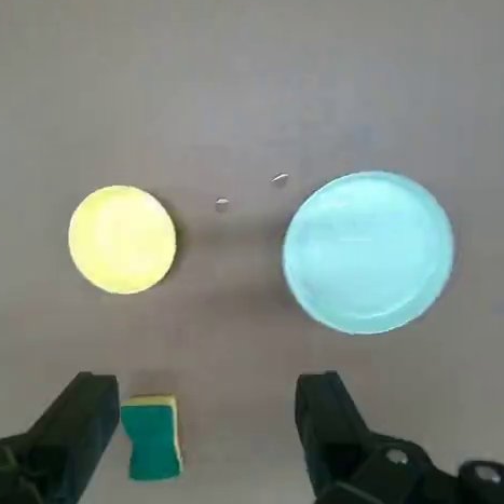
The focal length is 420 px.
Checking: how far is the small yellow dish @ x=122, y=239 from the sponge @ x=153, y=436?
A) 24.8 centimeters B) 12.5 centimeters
A
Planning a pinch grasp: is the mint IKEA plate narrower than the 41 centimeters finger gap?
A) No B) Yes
B
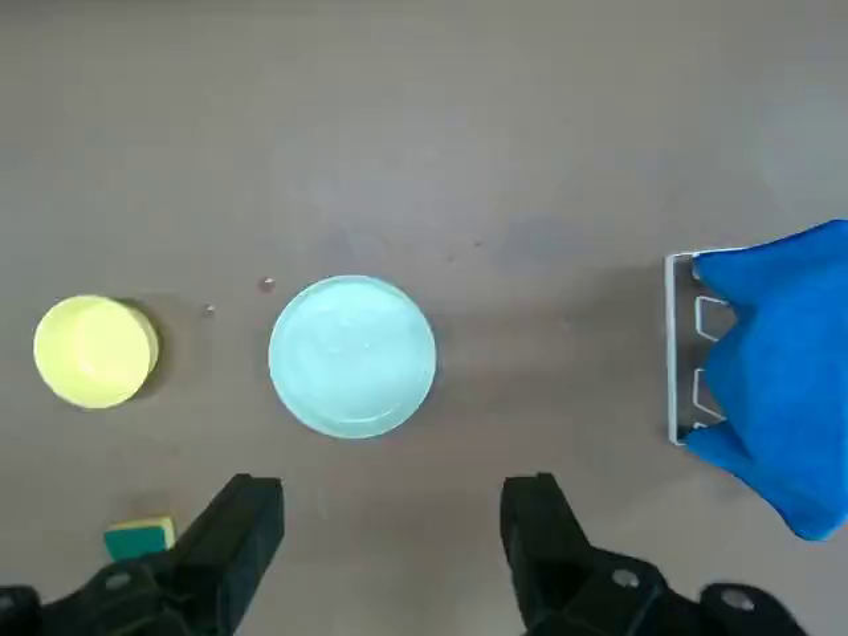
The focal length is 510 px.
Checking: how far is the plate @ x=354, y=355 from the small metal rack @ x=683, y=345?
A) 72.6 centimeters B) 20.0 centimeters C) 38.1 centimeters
C
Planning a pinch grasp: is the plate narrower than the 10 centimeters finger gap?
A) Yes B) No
B
